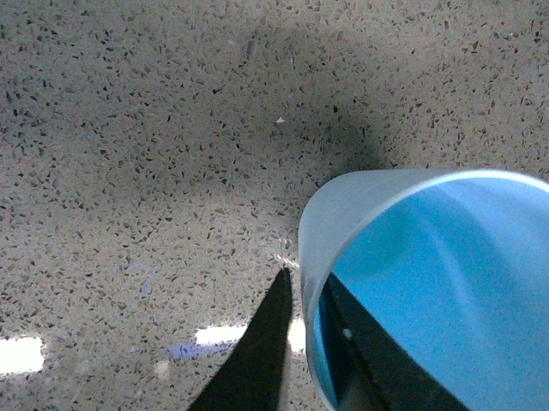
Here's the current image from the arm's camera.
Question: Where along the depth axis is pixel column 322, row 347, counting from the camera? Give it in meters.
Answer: 0.095 meters

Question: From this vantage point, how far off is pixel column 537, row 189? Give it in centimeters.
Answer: 7.8 centimeters

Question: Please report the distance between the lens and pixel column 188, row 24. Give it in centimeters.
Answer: 13.9 centimeters

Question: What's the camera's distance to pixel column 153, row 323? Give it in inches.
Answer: 6.0 inches

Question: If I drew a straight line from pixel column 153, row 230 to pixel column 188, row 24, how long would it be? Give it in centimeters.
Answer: 8.7 centimeters

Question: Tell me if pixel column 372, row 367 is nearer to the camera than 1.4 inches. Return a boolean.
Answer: false

